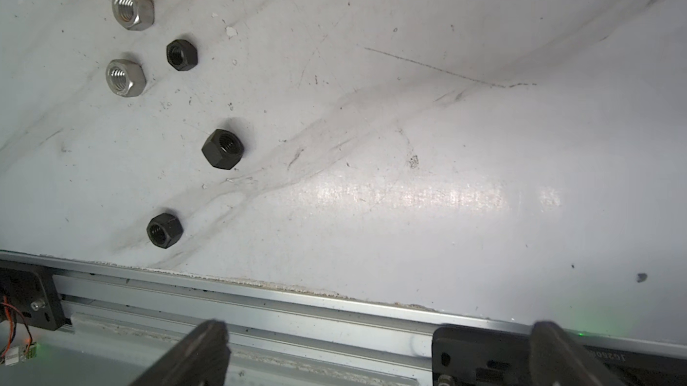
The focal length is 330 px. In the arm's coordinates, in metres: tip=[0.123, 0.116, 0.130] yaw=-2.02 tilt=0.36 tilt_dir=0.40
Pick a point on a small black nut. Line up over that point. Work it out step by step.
Small black nut: pixel (182, 52)
Spot straight below the gripper: (433, 194)
Gap right in the image: about -0.172 m
Gap up in the image: about 0.083 m
Image right, in the arm's axes = (cos(yaw), sin(yaw)) = (cos(-2.02), sin(-2.02)) = (-0.434, -0.901)
Image up, in the arm's axes = (-sin(yaw), cos(yaw)) = (0.901, -0.434)
Move = gap right * image right + gap up * image up = -0.172 * (-0.434, -0.901) + 0.083 * (0.901, -0.434) = (0.149, 0.119) m
Target = tip + move = (0.123, 0.116) + (0.149, 0.119) = (0.272, 0.235) m
Length of the move = sqrt(0.149^2 + 0.119^2) = 0.191 m
Lined up before moving (within 0.02 m)? 0.191 >= 0.02, so no
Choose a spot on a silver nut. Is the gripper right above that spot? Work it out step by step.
Silver nut: pixel (133, 8)
Spot straight below the gripper: (433, 194)
Gap right in the image: about -0.205 m
Gap up in the image: about 0.110 m
Image right, in the arm's axes = (cos(yaw), sin(yaw)) = (cos(-2.02), sin(-2.02)) = (-0.434, -0.901)
Image up, in the arm's axes = (-sin(yaw), cos(yaw)) = (0.901, -0.434)
Move = gap right * image right + gap up * image up = -0.205 * (-0.434, -0.901) + 0.110 * (0.901, -0.434) = (0.188, 0.137) m
Target = tip + move = (0.123, 0.116) + (0.188, 0.137) = (0.311, 0.253) m
Length of the move = sqrt(0.188^2 + 0.137^2) = 0.233 m
Lined up (within 0.02 m)? 0.233 >= 0.02, so no
